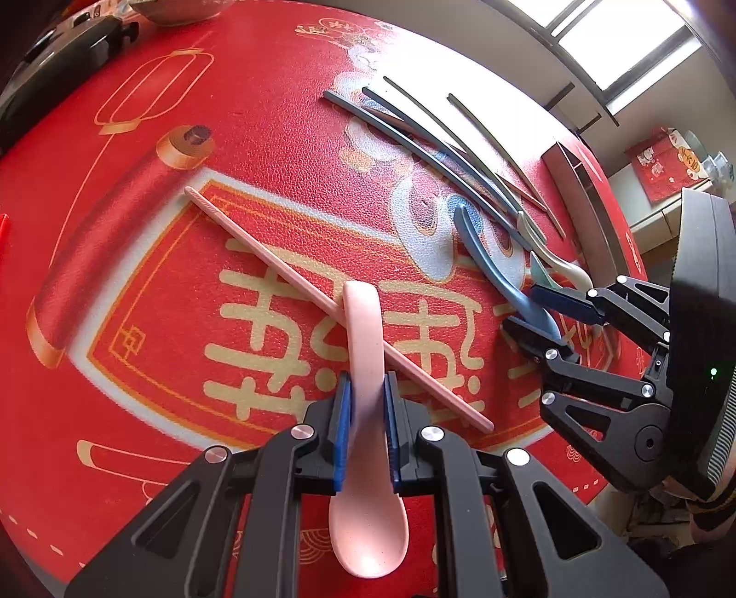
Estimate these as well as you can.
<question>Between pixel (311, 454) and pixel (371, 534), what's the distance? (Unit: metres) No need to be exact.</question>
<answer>Around 0.07 metres.</answer>
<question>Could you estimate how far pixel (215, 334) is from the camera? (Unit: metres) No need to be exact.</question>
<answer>Around 0.11 metres.</answer>
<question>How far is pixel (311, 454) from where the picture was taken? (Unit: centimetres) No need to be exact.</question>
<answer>Around 7 centimetres.</answer>
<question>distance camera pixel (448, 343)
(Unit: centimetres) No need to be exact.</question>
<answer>Around 16 centimetres.</answer>
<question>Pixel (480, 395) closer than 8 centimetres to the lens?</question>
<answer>Nope.</answer>
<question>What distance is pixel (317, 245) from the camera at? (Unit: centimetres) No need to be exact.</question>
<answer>Around 15 centimetres.</answer>
